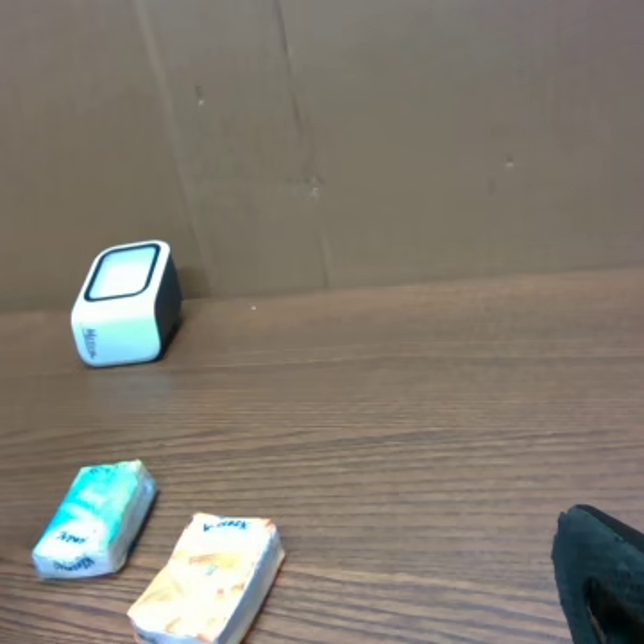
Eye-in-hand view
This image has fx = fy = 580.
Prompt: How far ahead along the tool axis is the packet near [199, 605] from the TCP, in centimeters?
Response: Approx. 12.3cm.

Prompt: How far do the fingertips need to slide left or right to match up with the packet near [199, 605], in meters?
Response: About 0.039m left.

